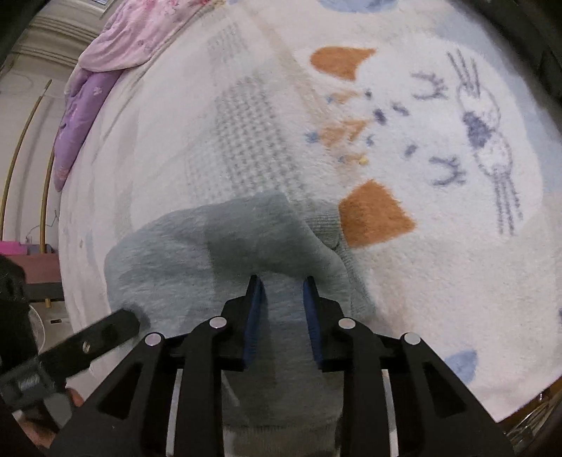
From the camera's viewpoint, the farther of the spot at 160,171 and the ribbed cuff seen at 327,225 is the spot at 160,171.
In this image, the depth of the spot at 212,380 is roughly 5.1 cm.
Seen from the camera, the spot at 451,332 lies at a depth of 9.1 cm.
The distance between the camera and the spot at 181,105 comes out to 21.1 cm.
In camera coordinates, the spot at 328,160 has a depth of 13.4 cm.
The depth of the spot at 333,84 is 13.3 cm.
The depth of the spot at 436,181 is 10.3 cm.
